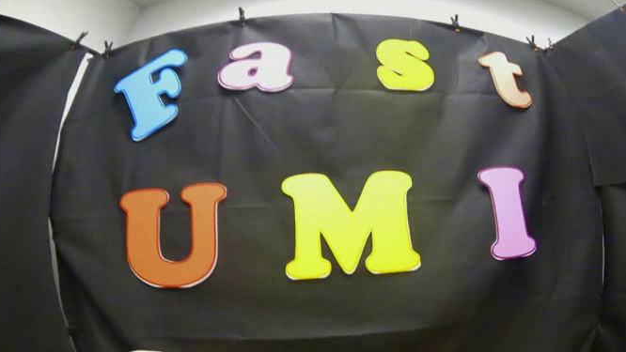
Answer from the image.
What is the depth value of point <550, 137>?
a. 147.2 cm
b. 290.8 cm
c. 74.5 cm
c

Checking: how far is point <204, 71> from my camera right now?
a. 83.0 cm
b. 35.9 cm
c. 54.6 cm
a

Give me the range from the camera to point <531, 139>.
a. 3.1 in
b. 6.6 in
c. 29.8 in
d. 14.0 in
c

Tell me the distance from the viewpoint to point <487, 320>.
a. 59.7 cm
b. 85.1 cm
a

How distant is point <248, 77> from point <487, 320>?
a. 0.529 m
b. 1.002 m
b

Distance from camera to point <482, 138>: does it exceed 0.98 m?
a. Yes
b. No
b

